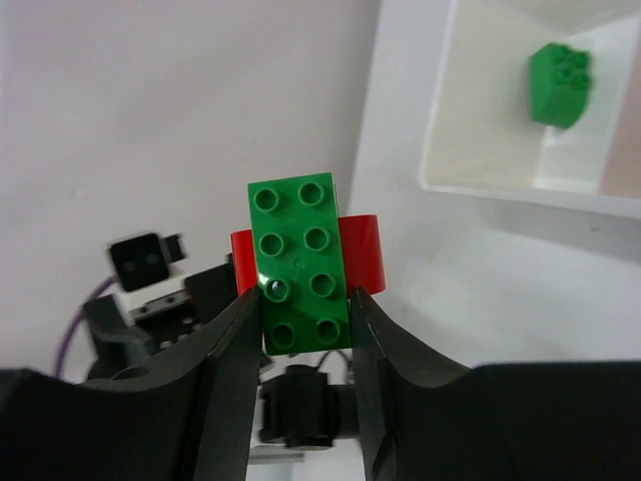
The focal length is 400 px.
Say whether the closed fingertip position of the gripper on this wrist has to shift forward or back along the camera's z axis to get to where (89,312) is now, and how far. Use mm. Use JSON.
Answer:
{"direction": "forward", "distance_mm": 111}

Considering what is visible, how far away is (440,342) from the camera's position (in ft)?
1.278

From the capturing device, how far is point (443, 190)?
0.829ft

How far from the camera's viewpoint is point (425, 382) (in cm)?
6.3

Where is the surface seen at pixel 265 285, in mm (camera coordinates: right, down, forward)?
(-19, 14, 137)

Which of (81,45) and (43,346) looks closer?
(81,45)

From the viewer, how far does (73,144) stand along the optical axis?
0.603 m

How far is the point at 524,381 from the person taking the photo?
33 millimetres

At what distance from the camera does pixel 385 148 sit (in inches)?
22.22

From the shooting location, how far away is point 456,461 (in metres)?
0.043

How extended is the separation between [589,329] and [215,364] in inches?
9.87

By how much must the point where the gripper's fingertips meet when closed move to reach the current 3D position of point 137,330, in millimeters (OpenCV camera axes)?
(-113, 36, 103)

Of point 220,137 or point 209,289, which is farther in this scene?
point 220,137

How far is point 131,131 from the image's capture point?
24.61 inches

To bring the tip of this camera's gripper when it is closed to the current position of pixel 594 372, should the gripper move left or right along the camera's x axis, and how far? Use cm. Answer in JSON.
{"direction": "right", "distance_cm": 2.9}

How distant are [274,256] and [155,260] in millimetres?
223

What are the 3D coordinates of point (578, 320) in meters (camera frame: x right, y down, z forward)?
(0.164, 0.049, 0.251)

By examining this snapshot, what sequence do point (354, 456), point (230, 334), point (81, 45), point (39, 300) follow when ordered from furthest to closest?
1. point (39, 300)
2. point (81, 45)
3. point (354, 456)
4. point (230, 334)

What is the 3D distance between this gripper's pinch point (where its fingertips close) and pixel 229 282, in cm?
17.7

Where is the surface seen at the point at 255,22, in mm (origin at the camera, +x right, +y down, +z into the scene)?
(-111, -368, 654)

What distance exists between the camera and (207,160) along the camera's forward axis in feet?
2.196

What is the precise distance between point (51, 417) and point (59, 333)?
2.433 ft

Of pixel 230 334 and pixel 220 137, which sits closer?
pixel 230 334

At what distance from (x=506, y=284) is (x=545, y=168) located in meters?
0.093

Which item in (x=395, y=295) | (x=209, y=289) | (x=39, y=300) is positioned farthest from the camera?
(x=39, y=300)

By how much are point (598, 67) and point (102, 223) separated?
662 millimetres

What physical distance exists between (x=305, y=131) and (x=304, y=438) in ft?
1.652
